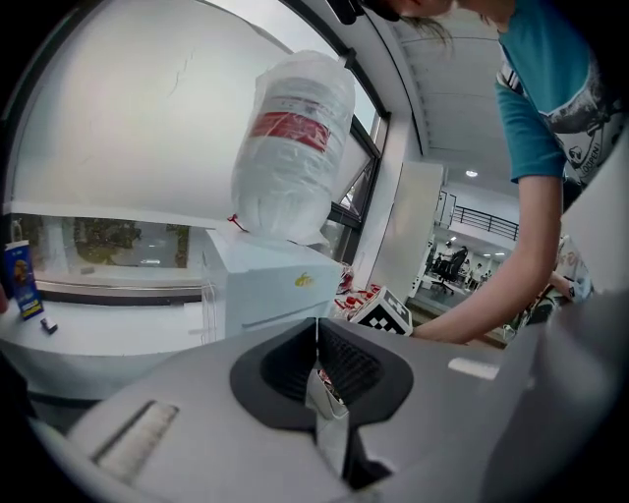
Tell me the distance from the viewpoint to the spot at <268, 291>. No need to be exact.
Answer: 0.23 m
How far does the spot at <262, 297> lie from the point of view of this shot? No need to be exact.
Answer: 0.22 m
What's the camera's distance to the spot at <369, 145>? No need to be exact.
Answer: 1.28 m
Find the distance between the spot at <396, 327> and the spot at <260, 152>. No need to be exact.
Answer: 0.35 m
